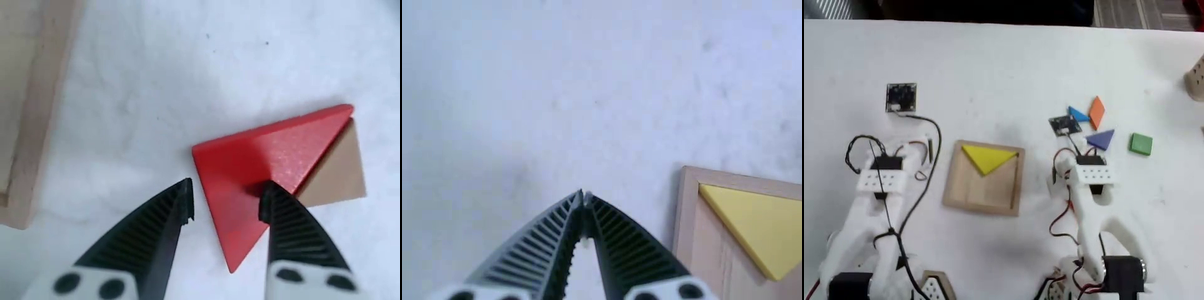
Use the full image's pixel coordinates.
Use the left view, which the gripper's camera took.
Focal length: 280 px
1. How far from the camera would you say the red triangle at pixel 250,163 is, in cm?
Approximately 12.8 centimetres.
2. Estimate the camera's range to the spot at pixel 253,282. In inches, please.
Close to 6.4 inches.
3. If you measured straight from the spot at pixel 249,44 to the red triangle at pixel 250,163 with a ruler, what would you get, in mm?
I get 51 millimetres.
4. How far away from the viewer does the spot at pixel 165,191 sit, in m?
Roughly 0.120 metres from the viewpoint.
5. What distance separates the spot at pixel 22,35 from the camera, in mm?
It's 118 millimetres away.
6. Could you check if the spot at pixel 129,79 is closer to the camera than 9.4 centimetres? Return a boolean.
false
